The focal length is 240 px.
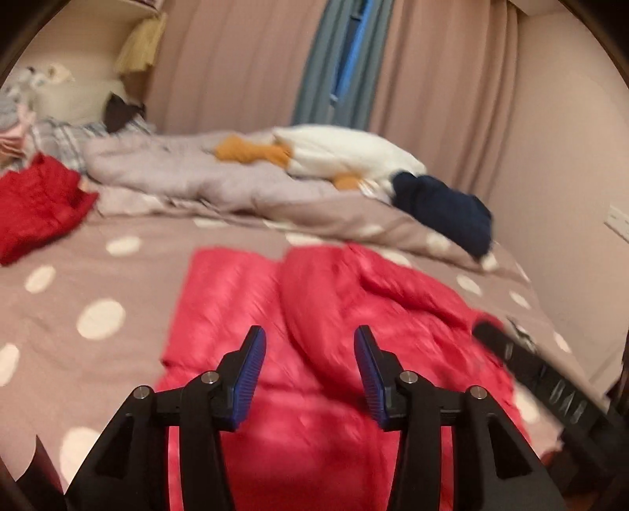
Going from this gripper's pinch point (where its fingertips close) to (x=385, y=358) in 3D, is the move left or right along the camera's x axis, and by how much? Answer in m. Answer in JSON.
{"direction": "right", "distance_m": 0.029}

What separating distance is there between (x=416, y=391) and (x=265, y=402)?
0.450 feet

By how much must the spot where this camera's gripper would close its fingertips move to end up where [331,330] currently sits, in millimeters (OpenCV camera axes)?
(13, 9, 43)

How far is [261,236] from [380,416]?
0.409 m

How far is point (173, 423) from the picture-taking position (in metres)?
0.062

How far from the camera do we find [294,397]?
0.580ft

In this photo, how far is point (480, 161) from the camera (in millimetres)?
1096

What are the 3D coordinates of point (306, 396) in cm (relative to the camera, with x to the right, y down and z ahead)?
(-0.6, 10.4, 18.0)

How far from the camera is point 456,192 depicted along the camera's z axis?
0.557m

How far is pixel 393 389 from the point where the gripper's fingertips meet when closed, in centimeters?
6.4

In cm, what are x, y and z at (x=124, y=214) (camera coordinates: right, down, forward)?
(-42.0, -12.3, 40.5)

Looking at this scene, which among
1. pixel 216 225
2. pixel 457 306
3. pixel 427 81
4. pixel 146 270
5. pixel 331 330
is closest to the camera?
pixel 331 330

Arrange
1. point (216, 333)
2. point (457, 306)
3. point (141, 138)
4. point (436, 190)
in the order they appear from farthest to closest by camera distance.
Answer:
1. point (141, 138)
2. point (436, 190)
3. point (457, 306)
4. point (216, 333)

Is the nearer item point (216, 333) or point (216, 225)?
point (216, 333)

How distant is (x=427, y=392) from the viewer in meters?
0.068

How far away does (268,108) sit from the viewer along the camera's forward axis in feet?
3.498

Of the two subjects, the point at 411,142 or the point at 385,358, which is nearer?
the point at 385,358

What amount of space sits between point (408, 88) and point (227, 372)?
1.388m

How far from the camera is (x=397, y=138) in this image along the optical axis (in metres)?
1.085

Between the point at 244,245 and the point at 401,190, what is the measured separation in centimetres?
39.0

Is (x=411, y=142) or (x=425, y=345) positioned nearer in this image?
(x=425, y=345)

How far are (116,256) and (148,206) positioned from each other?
0.205 m

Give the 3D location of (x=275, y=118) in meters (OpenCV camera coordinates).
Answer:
(-0.205, -0.802, 1.097)

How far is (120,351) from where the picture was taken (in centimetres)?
18.3

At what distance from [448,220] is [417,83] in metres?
0.952

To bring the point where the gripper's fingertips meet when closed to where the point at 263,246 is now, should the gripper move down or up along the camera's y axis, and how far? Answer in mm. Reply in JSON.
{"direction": "up", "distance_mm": 77}

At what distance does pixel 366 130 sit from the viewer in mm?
1073
